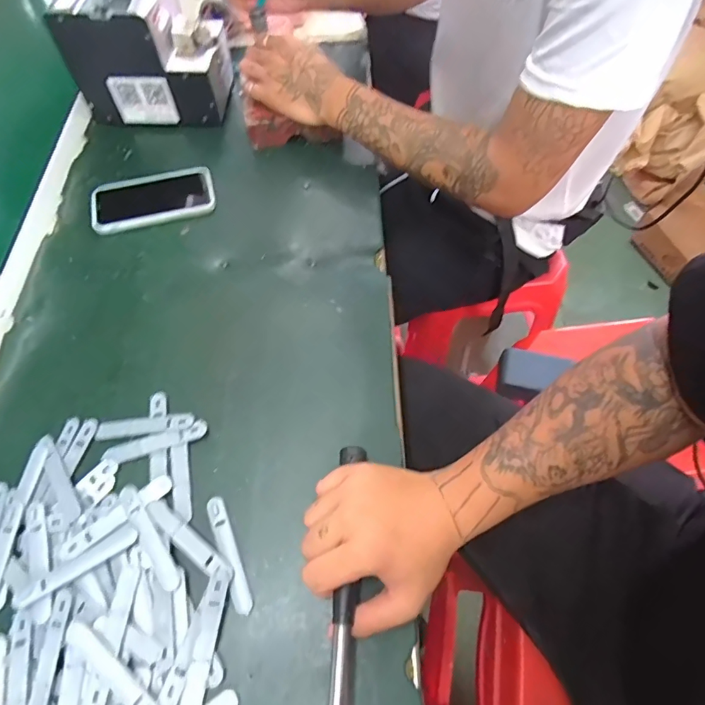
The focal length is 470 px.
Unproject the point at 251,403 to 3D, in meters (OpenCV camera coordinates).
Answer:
(-0.099, 0.051, 0.464)

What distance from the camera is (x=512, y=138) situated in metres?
0.48

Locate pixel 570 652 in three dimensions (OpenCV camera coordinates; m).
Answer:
(0.202, 0.278, 0.436)

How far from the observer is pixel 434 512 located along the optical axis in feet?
1.18

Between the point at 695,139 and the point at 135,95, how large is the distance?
154.1cm

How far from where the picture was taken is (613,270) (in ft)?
4.64

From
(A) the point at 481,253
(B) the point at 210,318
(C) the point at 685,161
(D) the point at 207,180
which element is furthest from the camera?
(C) the point at 685,161

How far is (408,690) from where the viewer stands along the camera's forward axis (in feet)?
1.14

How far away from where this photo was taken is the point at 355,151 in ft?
2.06

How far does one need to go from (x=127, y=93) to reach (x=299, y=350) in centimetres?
44.0

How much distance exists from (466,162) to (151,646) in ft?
1.78

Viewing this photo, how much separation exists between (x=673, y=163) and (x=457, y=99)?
1.19 meters

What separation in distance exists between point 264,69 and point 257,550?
0.56m

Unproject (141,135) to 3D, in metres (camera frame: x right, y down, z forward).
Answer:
(-0.296, -0.304, 0.660)

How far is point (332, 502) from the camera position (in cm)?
36.5

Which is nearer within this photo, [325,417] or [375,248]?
[325,417]

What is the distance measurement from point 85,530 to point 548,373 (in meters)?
0.61

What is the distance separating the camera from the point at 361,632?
35.3 cm

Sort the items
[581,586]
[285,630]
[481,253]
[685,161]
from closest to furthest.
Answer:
[285,630], [581,586], [481,253], [685,161]

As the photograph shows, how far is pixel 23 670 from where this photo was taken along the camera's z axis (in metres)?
0.35

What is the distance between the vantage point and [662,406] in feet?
1.14

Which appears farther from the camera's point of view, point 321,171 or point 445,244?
point 445,244

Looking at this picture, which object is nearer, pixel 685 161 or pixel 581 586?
pixel 581 586
